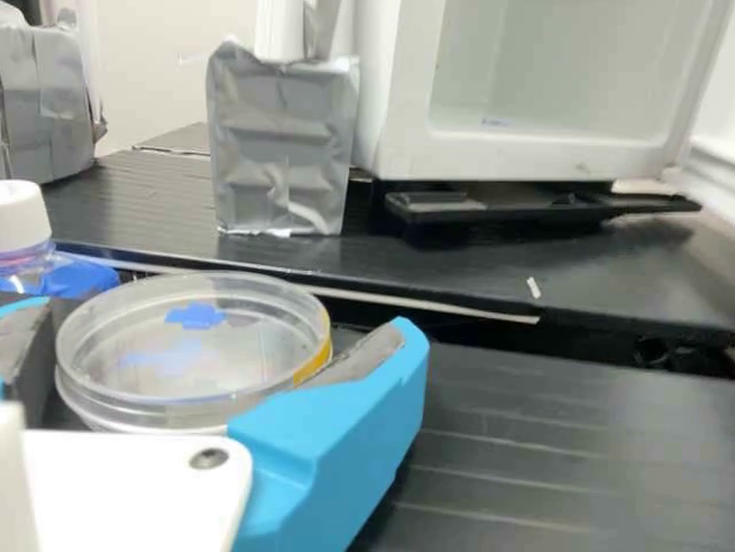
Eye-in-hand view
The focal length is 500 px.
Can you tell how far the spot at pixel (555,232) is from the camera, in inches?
16.6 inches
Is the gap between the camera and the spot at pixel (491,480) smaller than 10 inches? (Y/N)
Y
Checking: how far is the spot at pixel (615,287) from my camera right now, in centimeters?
32.6 centimeters
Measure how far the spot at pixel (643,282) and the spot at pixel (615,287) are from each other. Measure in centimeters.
2.7 centimeters
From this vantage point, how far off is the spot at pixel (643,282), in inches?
13.3 inches
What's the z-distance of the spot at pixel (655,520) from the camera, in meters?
0.149 meters
